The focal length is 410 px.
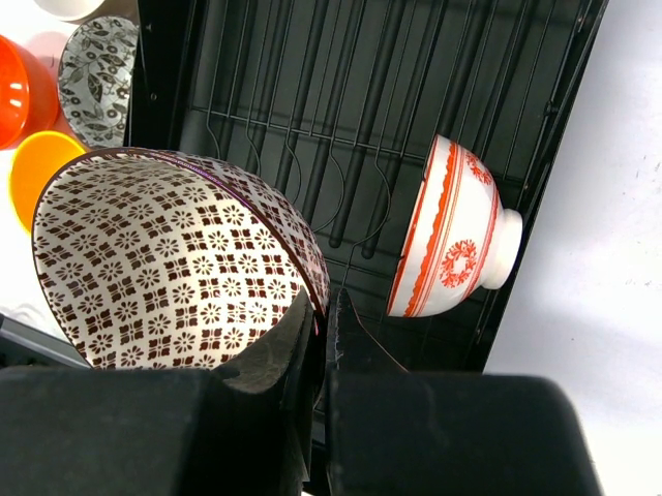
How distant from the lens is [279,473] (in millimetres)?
67

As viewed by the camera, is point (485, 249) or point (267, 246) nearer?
point (267, 246)

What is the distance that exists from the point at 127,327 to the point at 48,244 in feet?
0.158

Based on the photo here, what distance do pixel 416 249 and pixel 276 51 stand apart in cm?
22.5

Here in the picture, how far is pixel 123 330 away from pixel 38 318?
0.413 m

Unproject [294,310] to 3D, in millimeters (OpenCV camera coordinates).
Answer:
(-13, 18, 115)

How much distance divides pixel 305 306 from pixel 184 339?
0.318 ft

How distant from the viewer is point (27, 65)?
0.371 meters

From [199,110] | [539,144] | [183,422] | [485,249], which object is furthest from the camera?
[199,110]

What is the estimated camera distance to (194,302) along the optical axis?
0.630 ft

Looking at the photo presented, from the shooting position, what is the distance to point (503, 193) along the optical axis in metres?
0.302

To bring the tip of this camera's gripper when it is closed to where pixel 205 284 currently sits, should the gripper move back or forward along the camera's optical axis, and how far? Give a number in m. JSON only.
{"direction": "forward", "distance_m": 0.042}

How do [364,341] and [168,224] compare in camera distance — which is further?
[168,224]

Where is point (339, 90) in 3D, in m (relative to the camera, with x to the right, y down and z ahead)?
(0.001, -0.124, 0.324)

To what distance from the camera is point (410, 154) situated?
31.8 centimetres

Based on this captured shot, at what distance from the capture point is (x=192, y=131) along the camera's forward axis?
0.355 meters

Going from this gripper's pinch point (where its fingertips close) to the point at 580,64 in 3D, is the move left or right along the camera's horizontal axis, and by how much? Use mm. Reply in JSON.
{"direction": "right", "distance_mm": 132}

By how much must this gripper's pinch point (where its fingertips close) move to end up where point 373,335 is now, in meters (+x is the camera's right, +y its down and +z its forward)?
(0.035, 0.058, 0.200)

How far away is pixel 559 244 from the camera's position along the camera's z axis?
323 millimetres

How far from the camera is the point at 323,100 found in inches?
12.97

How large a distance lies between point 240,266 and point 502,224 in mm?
143

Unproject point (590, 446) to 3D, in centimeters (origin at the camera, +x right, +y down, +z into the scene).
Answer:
(21.1, 16.9, 33.7)

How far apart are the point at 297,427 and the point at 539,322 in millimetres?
319

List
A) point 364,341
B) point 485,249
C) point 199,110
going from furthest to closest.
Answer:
point 199,110 → point 485,249 → point 364,341

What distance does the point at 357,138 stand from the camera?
1.075 ft

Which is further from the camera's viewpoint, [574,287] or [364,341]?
[574,287]

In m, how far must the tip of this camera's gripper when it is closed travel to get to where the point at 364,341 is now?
0.059
